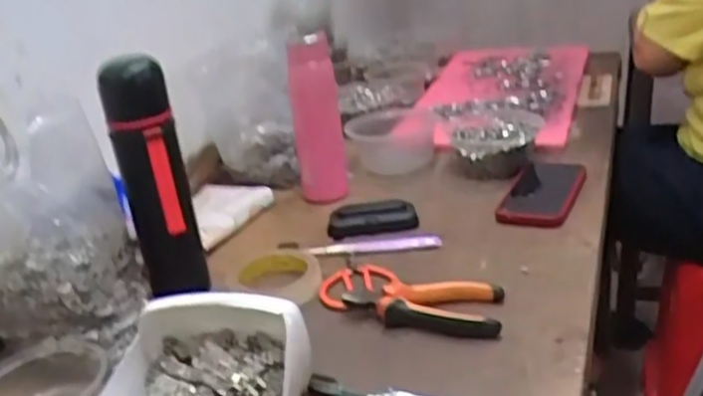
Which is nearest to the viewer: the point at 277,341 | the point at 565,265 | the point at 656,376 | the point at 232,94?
the point at 277,341

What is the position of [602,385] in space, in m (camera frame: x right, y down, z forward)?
(0.556, 0.415, 1.638)

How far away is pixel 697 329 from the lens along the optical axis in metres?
1.231

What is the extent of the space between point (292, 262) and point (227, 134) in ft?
1.121

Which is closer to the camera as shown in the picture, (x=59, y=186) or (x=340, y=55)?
(x=59, y=186)

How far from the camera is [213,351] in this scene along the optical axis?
0.600 meters

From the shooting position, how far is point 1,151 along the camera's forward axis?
642 millimetres

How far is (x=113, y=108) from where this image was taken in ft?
2.314

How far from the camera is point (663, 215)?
4.165 feet

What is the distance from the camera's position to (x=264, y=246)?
2.863 ft

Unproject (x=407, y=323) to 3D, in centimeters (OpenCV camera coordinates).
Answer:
(5.2, 11.7, 69.0)

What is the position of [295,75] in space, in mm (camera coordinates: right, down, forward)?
(-72, -157, 943)

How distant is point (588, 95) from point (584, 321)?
710 mm

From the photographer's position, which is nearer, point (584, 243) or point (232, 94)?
point (584, 243)

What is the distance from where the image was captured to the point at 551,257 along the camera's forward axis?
789 mm

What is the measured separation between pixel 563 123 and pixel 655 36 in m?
0.300

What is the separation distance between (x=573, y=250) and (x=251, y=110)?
0.504 meters

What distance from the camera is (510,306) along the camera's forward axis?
706 millimetres

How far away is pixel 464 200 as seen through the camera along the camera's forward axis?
95.2 centimetres

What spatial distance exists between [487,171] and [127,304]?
51.7cm

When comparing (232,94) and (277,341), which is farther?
(232,94)

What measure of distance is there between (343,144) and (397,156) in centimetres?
10.2

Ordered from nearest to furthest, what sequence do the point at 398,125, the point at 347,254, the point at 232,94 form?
the point at 347,254 < the point at 232,94 < the point at 398,125
